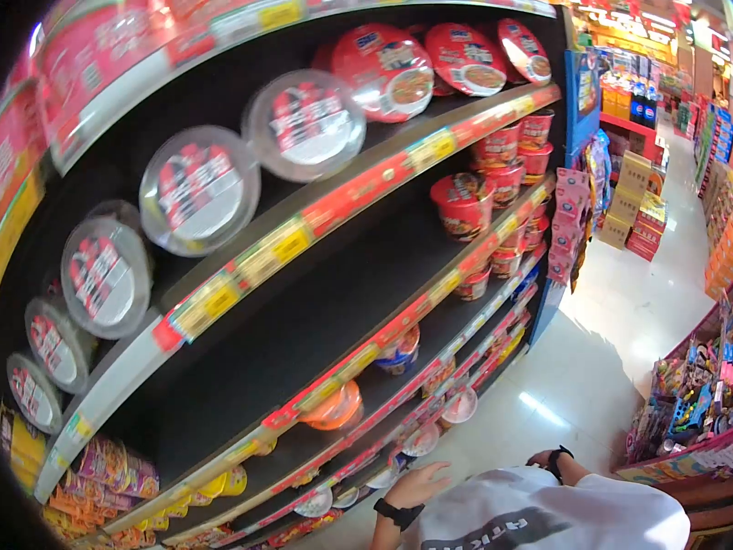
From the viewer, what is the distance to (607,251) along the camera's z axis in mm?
1537

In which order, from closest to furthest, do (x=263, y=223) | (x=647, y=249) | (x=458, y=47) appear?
(x=263, y=223) → (x=458, y=47) → (x=647, y=249)

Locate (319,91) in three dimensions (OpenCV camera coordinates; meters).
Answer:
(-0.061, -0.217, 0.281)

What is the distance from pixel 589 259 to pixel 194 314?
2266mm

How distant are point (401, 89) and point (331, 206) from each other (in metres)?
0.264

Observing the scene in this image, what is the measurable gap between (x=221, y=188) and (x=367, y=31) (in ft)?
1.105

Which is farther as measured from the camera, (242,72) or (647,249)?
(647,249)

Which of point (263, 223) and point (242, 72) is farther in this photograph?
point (242, 72)

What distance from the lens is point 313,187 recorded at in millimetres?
289

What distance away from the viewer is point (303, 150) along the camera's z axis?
294mm

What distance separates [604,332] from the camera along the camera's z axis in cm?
124.1

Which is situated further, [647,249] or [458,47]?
[647,249]

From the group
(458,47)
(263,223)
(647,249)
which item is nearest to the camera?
(263,223)

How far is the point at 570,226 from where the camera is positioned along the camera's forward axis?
27.56 inches

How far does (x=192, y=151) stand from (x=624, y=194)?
228.8cm

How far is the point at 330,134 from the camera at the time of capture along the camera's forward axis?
305 millimetres

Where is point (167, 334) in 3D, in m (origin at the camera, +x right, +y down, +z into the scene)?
(-0.219, 0.065, 0.247)

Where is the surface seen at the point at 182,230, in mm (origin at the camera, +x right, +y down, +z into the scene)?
(-203, -47, 256)

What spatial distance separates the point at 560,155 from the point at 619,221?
1.590 meters

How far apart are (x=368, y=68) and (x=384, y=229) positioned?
16.70 inches

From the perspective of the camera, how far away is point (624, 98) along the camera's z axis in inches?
38.61

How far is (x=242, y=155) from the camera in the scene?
27.0 cm

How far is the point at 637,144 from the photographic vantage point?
3.886 ft
